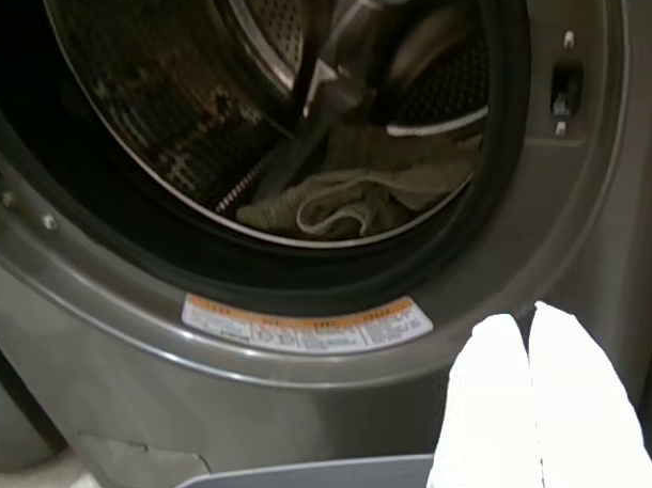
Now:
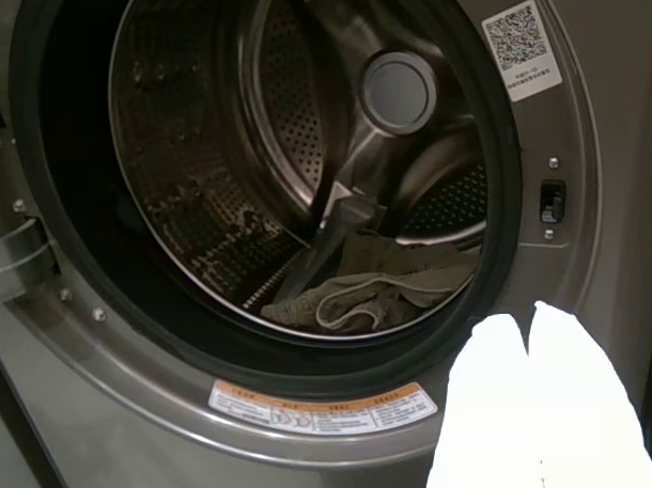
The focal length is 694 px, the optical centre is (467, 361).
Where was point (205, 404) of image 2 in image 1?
[178, 320]
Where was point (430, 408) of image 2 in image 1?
[424, 325]
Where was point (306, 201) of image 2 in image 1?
[286, 83]
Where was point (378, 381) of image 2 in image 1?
[368, 296]
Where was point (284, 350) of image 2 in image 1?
[263, 260]
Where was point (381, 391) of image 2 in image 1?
[370, 307]
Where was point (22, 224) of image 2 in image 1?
out of view
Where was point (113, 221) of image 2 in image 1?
[56, 111]
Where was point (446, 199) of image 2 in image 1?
[443, 81]
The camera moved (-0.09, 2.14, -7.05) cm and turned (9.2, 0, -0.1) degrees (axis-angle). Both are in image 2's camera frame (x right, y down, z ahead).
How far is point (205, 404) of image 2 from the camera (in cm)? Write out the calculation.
Match in image 1: (178, 320)
Lens distortion: small
Corrected for the turn = (178, 320) rotated by (-9.2, 0, 0.1) degrees = (177, 431)
Parallax in x = 177 - 205 = -28 px
Pixels from centre = 177 - 467 = -290 px
Depth = (focal length · move right - pixels from centre · move ahead) / parallax = (694 · (-0.09) - (-290) · (-7.05)) / (-28) = (-62.46 - 2044.5) / (-28) = -2106.96 / (-28) = 75.2 cm
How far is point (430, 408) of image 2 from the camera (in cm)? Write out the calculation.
Match in image 1: (424, 325)
Lens distortion: small
Corrected for the turn = (424, 325) rotated by (-9.2, 0, 0.1) degrees = (424, 437)
Parallax in y = 437 - 408 = 29 px
Pixels from centre = 437 - 361 = 76 px
Depth = (focal length · move down - pixels from centre · move ahead) / parallax = (694 · 2.14 - 76 · (-7.05)) / 29 = (1485.16 - (-535.8)) / 29 = 2020.96 / 29 = 69.7 cm
